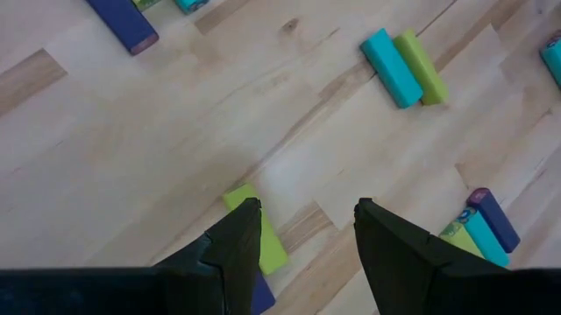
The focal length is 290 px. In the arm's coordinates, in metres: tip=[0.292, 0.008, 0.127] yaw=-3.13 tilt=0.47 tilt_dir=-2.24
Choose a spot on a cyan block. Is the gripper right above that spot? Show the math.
Cyan block: pixel (470, 218)
Going straight down, the gripper lands at: (248, 185)
Gap right in the image ≈ 0.232 m
Gap up in the image ≈ -0.041 m
Image right, in the arm's axes = (cos(yaw), sin(yaw)) = (cos(-3.13), sin(-3.13)) = (-1.000, -0.012)
Image up, in the arm's axes = (-sin(yaw), cos(yaw)) = (0.012, -1.000)
Move = gap right · image right + gap up · image up = 0.232 · (-1.000, -0.012) + (-0.041) · (0.012, -1.000) = (-0.232, 0.038) m
Target = tip + move = (0.292, 0.008) + (-0.232, 0.038) = (0.060, 0.046) m
Distance to move = √((-0.232)² + 0.038²) = 0.235 m
Lined up (within 0.02 m)? 0.235 ≥ 0.02, so no
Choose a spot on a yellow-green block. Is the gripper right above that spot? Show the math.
Yellow-green block: pixel (406, 42)
Going straight down, the gripper lands at: (248, 185)
Gap right in the image ≈ 0.142 m
Gap up in the image ≈ 0.128 m
Image right, in the arm's axes = (cos(yaw), sin(yaw)) = (cos(-3.13), sin(-3.13)) = (-1.000, -0.012)
Image up, in the arm's axes = (-sin(yaw), cos(yaw)) = (0.012, -1.000)
Move = gap right · image right + gap up · image up = 0.142 · (-1.000, -0.012) + 0.128 · (0.012, -1.000) = (-0.140, -0.130) m
Target = tip + move = (0.292, 0.008) + (-0.140, -0.130) = (0.152, -0.122) m
Distance to move = √((-0.140)² + (-0.130)²) = 0.191 m
Lined up (within 0.02 m)? 0.191 ≥ 0.02, so no
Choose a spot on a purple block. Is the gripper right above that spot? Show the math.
Purple block: pixel (264, 301)
Going straight down, the gripper lands at: (248, 185)
Gap right in the image ≈ 0.013 m
Gap up in the image ≈ -0.097 m
Image right, in the arm's axes = (cos(yaw), sin(yaw)) = (cos(-3.13), sin(-3.13)) = (-1.000, -0.012)
Image up, in the arm's axes = (-sin(yaw), cos(yaw)) = (0.012, -1.000)
Move = gap right · image right + gap up · image up = 0.013 · (-1.000, -0.012) + (-0.097) · (0.012, -1.000) = (-0.014, 0.097) m
Target = tip + move = (0.292, 0.008) + (-0.014, 0.097) = (0.278, 0.105) m
Distance to move = √((-0.014)² + 0.097²) = 0.098 m
Lined up (within 0.02 m)? 0.098 ≥ 0.02, so no
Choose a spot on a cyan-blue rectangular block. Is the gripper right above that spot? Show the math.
Cyan-blue rectangular block: pixel (387, 60)
Going straight down, the gripper lands at: (248, 185)
Gap right in the image ≈ 0.126 m
Gap up in the image ≈ 0.112 m
Image right, in the arm's axes = (cos(yaw), sin(yaw)) = (cos(-3.13), sin(-3.13)) = (-1.000, -0.012)
Image up, in the arm's axes = (-sin(yaw), cos(yaw)) = (0.012, -1.000)
Move = gap right · image right + gap up · image up = 0.126 · (-1.000, -0.012) + 0.112 · (0.012, -1.000) = (-0.125, -0.114) m
Target = tip + move = (0.292, 0.008) + (-0.125, -0.114) = (0.167, -0.106) m
Distance to move = √((-0.125)² + (-0.114)²) = 0.169 m
Lined up (within 0.02 m)? 0.169 ≥ 0.02, so no
